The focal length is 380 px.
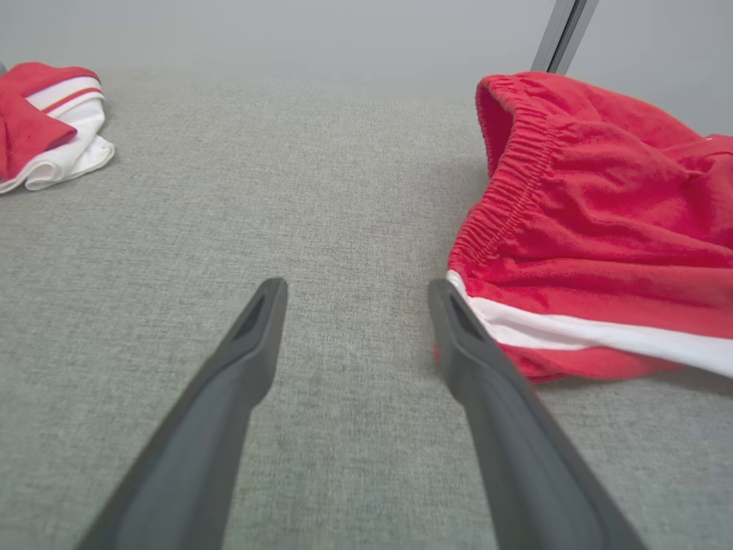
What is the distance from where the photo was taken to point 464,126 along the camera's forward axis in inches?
11.83

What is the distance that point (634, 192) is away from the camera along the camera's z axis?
0.16 m

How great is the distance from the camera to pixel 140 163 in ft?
0.72

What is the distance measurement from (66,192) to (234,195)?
0.09 metres

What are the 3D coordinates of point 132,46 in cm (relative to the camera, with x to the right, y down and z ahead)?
(-39.8, -38.9, 61.2)

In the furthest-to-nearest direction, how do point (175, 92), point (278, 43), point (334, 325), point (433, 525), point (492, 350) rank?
point (278, 43), point (175, 92), point (334, 325), point (433, 525), point (492, 350)

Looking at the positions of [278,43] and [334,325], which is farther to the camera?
[278,43]

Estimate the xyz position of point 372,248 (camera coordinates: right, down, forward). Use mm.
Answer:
(3, -13, 184)

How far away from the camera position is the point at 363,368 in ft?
0.47

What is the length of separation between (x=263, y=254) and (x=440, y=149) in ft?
0.51

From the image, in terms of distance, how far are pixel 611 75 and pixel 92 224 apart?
0.77 m

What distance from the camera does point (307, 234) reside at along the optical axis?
0.19m

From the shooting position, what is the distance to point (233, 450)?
70 millimetres

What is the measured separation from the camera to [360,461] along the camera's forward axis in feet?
0.41

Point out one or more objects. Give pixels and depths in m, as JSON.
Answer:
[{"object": "garment", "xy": [631, 229], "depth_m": 0.150}]

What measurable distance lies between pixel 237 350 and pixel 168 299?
0.308 feet

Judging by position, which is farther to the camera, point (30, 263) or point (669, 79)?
point (669, 79)

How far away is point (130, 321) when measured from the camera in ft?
0.48
